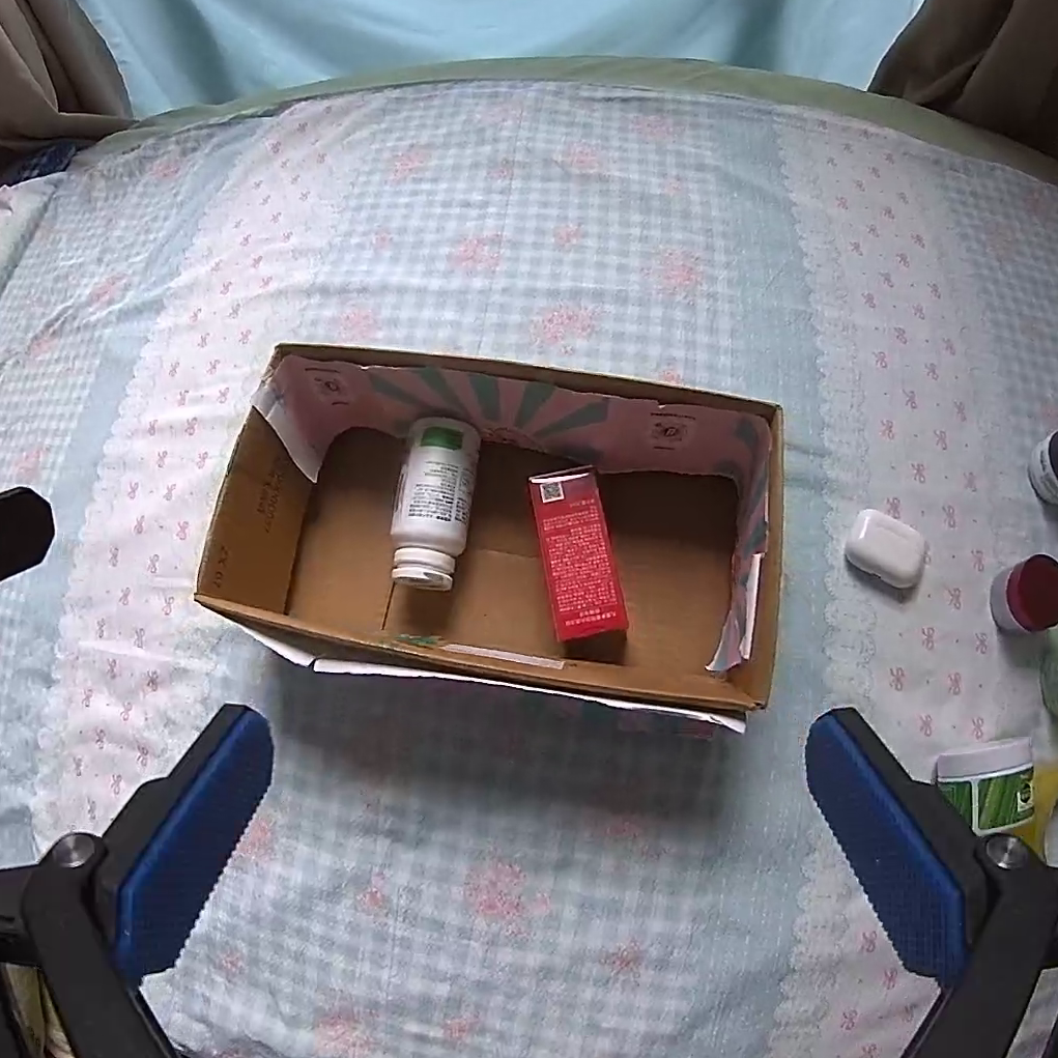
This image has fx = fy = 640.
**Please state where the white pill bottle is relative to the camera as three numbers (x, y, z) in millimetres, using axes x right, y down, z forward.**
(-59, -21, 387)

